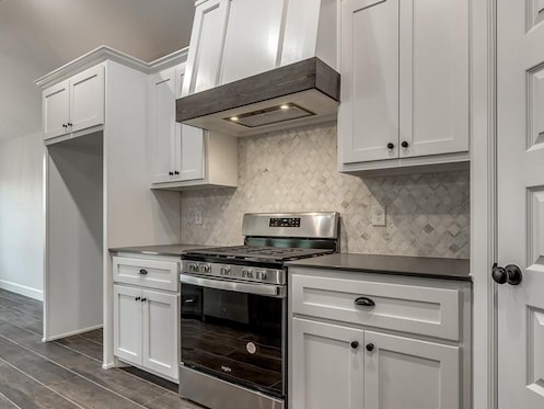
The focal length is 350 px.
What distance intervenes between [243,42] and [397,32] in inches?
35.4

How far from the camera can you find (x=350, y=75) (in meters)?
1.95

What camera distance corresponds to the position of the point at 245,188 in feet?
9.50

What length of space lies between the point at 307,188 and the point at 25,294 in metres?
4.95

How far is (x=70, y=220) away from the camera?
3.61 meters

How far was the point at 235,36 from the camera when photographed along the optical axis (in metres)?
2.22

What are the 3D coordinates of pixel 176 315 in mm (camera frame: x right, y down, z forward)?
(-629, 736, 2370)

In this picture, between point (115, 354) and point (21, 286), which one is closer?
point (115, 354)

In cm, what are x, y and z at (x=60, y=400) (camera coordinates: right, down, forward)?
(-134, 125, 229)

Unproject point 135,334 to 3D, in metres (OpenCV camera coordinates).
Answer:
(-1.00, 0.96, 2.64)

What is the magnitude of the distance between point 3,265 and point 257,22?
597 centimetres

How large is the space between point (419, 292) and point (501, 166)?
23.1 inches

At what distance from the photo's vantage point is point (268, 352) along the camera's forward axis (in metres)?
1.85

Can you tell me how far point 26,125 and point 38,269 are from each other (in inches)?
78.4

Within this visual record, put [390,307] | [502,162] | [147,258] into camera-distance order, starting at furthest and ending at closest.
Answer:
[147,258] → [390,307] → [502,162]

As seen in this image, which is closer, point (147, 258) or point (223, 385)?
point (223, 385)

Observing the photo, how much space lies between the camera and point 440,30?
1674 mm

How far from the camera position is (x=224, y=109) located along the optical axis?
217 centimetres

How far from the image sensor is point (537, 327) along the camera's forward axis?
103 cm

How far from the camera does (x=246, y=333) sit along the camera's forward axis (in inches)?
76.3

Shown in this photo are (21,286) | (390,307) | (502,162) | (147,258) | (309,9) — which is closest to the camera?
(502,162)

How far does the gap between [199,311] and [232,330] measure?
0.91ft

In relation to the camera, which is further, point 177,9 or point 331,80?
point 177,9
